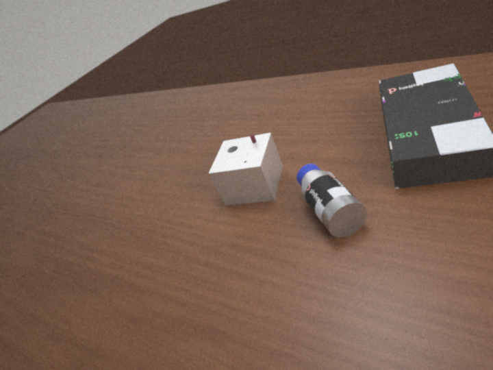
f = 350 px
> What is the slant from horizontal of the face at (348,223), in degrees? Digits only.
90
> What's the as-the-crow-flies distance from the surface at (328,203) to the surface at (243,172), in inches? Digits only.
4.6
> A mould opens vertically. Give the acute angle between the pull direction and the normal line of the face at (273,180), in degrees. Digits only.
90
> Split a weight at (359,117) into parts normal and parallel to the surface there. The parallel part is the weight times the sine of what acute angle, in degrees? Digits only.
0
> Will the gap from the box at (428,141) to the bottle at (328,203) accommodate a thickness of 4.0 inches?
no
